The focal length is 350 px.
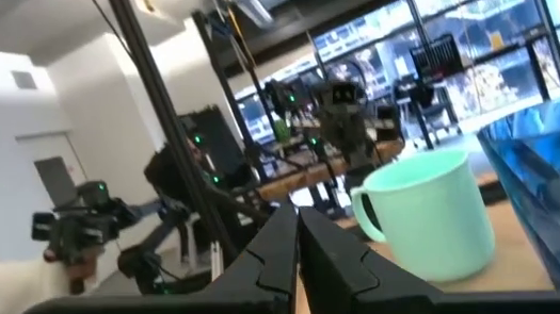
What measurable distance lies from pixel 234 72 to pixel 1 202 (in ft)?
9.76

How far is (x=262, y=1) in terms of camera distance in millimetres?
4358

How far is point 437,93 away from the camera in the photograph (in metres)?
4.41

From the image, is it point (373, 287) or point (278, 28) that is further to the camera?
point (278, 28)

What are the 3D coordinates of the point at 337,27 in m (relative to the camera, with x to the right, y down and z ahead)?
(0.727, -1.652, 4.446)

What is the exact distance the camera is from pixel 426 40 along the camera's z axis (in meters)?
4.29

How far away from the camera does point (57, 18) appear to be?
3.78 m

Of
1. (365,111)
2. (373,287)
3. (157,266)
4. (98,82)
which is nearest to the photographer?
(373,287)

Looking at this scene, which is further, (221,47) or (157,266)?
(221,47)

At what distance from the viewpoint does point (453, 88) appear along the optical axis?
4.38 meters

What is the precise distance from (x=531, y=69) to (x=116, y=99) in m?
5.05

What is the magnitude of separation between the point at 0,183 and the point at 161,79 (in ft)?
12.40

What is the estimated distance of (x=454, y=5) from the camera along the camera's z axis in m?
4.24

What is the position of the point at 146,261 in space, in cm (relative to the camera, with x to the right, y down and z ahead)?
(-34.3, 26.9, 87.9)

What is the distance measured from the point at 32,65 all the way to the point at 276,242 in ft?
17.61

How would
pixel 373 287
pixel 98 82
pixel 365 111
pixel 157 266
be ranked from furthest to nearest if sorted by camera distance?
pixel 98 82 > pixel 157 266 > pixel 365 111 > pixel 373 287

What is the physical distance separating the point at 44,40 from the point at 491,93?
5.47 m

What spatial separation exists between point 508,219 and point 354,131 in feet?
0.86

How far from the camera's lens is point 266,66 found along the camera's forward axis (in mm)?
4631

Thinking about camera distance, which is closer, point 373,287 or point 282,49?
point 373,287

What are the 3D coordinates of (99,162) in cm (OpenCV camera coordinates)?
(-228.8, 6.7, 433.2)

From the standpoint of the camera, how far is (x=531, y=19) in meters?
4.14

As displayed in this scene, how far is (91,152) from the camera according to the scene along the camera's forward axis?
433.7 cm
